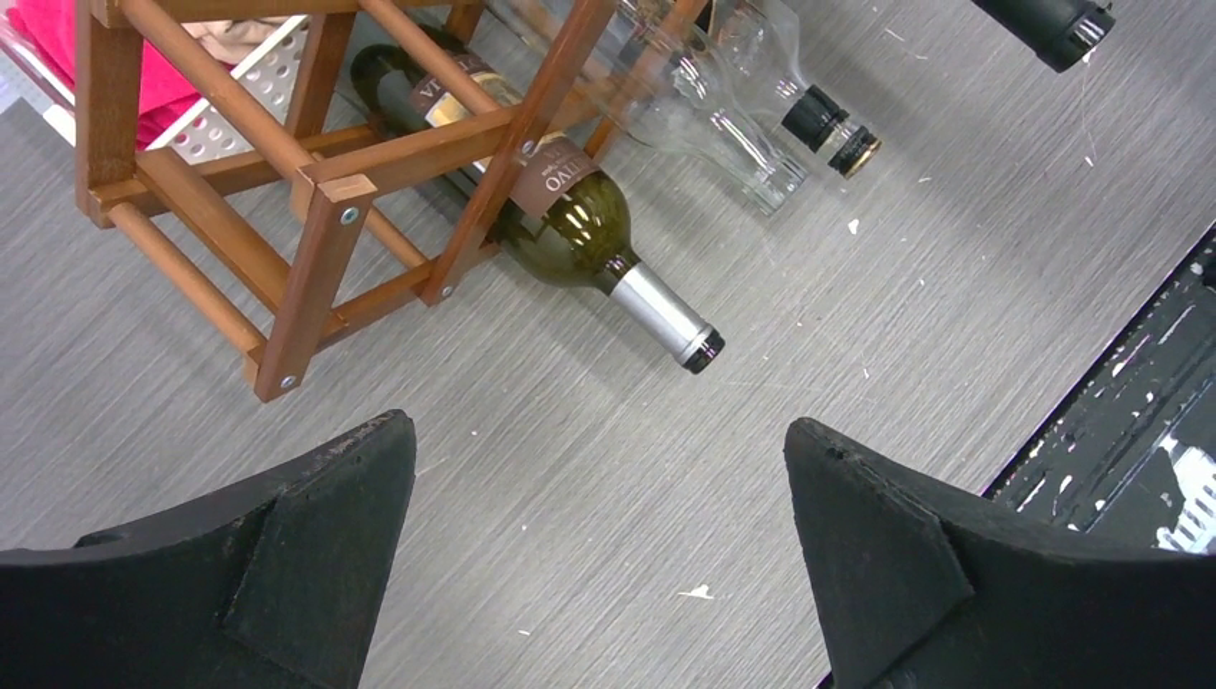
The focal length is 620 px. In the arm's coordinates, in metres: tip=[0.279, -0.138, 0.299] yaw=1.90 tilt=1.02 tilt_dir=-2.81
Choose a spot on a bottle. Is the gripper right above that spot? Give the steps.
Bottle: pixel (559, 230)
Going straight down, the gripper lands at: (606, 434)
Gap right in the image ≈ -0.025 m
Gap up in the image ≈ 0.109 m
Image right, in the arm's axes = (cos(yaw), sin(yaw)) = (cos(1.90), sin(1.90)) = (-0.323, 0.946)
Image up, in the arm's axes = (-sin(yaw), cos(yaw)) = (-0.946, -0.323)
Move = gap right · image right + gap up · image up = -0.025 · (-0.323, 0.946) + 0.109 · (-0.946, -0.323) = (-0.095, -0.059) m
Target = tip + move = (0.279, -0.138) + (-0.095, -0.059) = (0.184, -0.197) m
Distance to move = √((-0.095)² + (-0.059)²) = 0.112 m
Lined up (within 0.02 m)? 0.112 ≥ 0.02, so no
